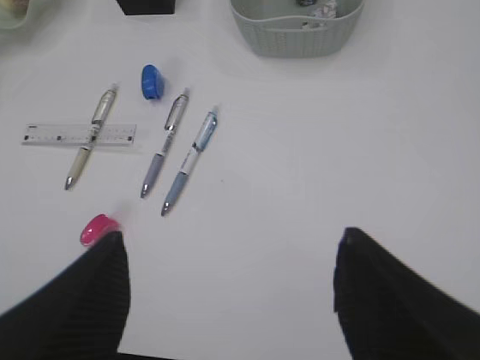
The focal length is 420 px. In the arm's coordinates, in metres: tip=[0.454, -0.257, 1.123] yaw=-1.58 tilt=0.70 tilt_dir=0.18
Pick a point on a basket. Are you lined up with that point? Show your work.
Basket: at (270, 20)
Where the gripper would land if lowered vertically: (275, 256)
Offset right in the image: about 0.007 m
Offset up in the image: about 0.242 m
Image right, in the arm's axes = (cos(yaw), sin(yaw)) = (cos(-1.58), sin(-1.58)) = (-0.009, -1.000)
Image up, in the arm's axes = (-sin(yaw), cos(yaw)) = (1.000, -0.009)
Move = offset right * image right + offset up * image up = 0.007 * (-0.009, -1.000) + 0.242 * (1.000, -0.009) = (0.242, -0.009) m
Target = tip + move = (0.454, -0.257) + (0.242, -0.009) = (0.696, -0.266) m
Distance to move = sqrt(0.242^2 + (-0.009)^2) = 0.242 m
Lined up (within 0.02 m)? 0.242 >= 0.02, so no
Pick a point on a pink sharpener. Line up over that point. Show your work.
Pink sharpener: at (100, 225)
Where the gripper would land if lowered vertically: (275, 256)
Offset right in the image: about -0.190 m
Offset up in the image: about 0.036 m
Image right, in the arm's axes = (cos(yaw), sin(yaw)) = (cos(-1.58), sin(-1.58)) = (-0.009, -1.000)
Image up, in the arm's axes = (-sin(yaw), cos(yaw)) = (1.000, -0.009)
Move = offset right * image right + offset up * image up = -0.190 * (-0.009, -1.000) + 0.036 * (1.000, -0.009) = (0.038, 0.190) m
Target = tip + move = (0.454, -0.257) + (0.038, 0.190) = (0.492, -0.067) m
Distance to move = sqrt(0.038^2 + 0.190^2) = 0.194 m
Lined up before the move (within 0.02 m)? 0.194 >= 0.02, so no
